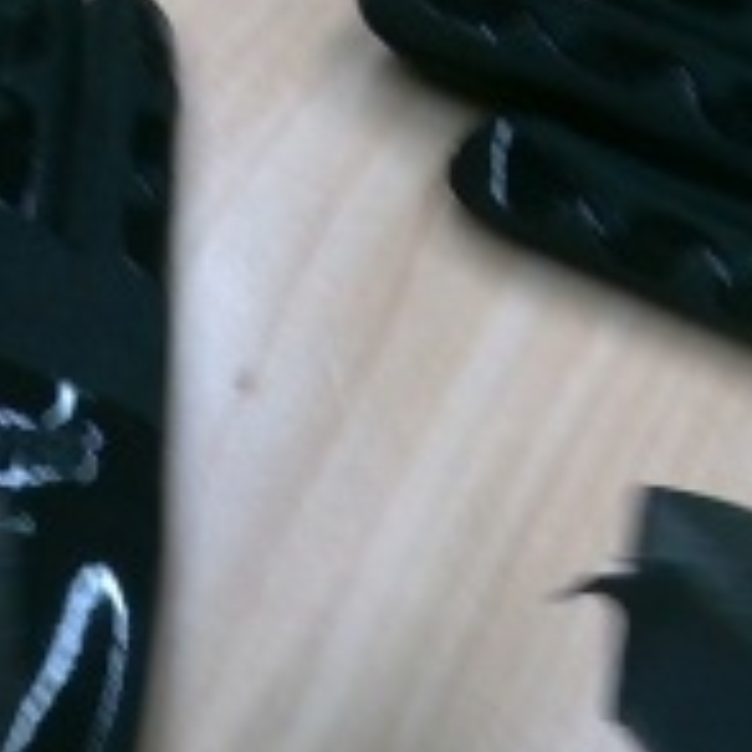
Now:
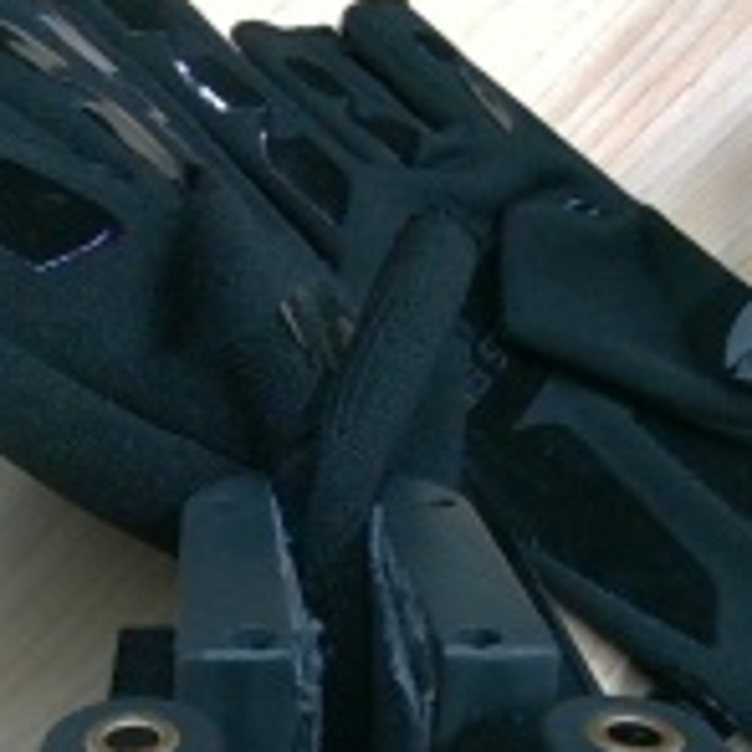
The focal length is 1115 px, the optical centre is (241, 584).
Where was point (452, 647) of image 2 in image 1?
on the gripper
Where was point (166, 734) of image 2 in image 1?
on the gripper
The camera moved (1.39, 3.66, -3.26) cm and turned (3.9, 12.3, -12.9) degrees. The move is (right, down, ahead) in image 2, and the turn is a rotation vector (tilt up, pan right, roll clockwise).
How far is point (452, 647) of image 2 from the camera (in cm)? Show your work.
Same point in image 1: it moves with the camera, so can't triangulate
Depth ≈ 8.1 cm
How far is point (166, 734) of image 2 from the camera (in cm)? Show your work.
Same point in image 1: it moves with the camera, so can't triangulate
Depth ≈ 7.7 cm
